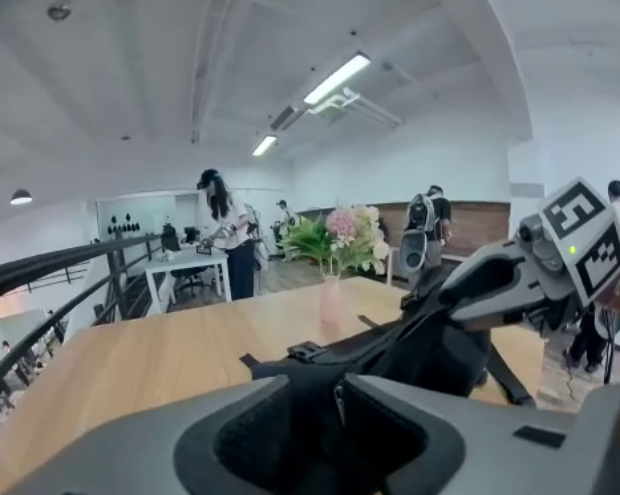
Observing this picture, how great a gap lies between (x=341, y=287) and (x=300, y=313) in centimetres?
29.8

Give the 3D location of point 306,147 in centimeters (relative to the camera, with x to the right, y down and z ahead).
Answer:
(-11.6, -271.4, 528.4)

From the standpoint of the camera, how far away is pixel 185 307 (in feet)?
8.033

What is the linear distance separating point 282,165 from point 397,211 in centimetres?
406.1

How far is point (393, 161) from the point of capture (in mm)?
3289

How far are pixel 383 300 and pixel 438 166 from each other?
9.733 ft

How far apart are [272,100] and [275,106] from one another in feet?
0.705

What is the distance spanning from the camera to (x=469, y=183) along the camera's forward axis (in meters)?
2.320

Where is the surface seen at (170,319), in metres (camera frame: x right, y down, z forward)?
(-0.433, 0.207, 0.520)

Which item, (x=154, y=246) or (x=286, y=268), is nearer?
(x=154, y=246)

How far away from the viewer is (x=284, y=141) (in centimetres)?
484.3

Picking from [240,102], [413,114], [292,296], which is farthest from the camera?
[240,102]

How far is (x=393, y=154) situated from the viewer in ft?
10.739

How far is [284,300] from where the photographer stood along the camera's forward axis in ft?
2.230

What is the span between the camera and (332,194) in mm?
4644

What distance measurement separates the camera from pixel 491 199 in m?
2.088

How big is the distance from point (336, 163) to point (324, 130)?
2.554ft

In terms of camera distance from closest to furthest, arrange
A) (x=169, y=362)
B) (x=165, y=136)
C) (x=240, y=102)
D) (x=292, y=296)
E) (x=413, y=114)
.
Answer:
(x=169, y=362) < (x=292, y=296) < (x=413, y=114) < (x=240, y=102) < (x=165, y=136)

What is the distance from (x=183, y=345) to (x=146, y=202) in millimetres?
6210

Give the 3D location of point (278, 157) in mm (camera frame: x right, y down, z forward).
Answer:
(-970, -2782, 5991)

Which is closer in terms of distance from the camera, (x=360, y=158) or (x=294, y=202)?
(x=360, y=158)

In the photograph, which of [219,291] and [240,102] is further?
[240,102]

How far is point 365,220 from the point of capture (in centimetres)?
42.8
